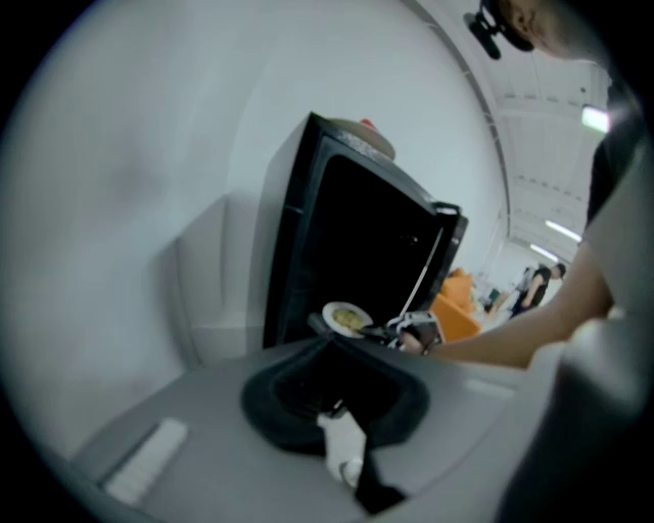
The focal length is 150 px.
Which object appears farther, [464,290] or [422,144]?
[464,290]

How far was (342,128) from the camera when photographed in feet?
0.480

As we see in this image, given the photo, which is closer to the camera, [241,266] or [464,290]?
[241,266]

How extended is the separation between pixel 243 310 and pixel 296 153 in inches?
26.77

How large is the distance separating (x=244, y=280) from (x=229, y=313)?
18.2 centimetres

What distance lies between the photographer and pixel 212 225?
17.22 inches

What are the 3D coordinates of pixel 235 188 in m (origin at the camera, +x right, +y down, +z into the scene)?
(-0.306, -0.237, 0.431)

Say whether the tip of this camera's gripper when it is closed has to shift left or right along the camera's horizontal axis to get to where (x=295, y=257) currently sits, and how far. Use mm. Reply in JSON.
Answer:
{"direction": "left", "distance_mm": 49}

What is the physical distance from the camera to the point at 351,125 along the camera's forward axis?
146 mm

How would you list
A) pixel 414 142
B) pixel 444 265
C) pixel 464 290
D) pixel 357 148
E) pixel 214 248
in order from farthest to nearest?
pixel 464 290
pixel 414 142
pixel 214 248
pixel 444 265
pixel 357 148

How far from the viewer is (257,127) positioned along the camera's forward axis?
1.217ft

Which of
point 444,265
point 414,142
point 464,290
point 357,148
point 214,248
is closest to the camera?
point 357,148

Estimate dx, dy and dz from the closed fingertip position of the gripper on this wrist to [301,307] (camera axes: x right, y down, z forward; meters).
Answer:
(-0.124, 0.146, 0.521)

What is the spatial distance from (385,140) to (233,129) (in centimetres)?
47.8

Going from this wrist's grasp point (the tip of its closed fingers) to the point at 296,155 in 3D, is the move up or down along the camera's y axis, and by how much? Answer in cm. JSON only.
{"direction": "up", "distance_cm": 16.5}

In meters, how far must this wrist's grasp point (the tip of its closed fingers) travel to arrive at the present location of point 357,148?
0.204

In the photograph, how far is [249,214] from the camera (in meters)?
0.491

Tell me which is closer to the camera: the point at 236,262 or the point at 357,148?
the point at 357,148

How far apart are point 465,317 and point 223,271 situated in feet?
5.838

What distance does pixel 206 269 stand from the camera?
1.573ft

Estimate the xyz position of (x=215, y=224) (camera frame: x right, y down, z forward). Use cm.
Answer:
(-38.3, -12.3, 44.1)

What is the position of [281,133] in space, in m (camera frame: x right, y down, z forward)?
(-0.158, -0.422, 0.411)

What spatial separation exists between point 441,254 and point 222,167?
66.9 cm

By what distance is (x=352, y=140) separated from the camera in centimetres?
15.8

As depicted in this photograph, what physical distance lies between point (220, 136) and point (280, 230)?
47.2 centimetres

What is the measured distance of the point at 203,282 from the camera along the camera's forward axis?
1.610ft

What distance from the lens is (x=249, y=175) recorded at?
0.434 m
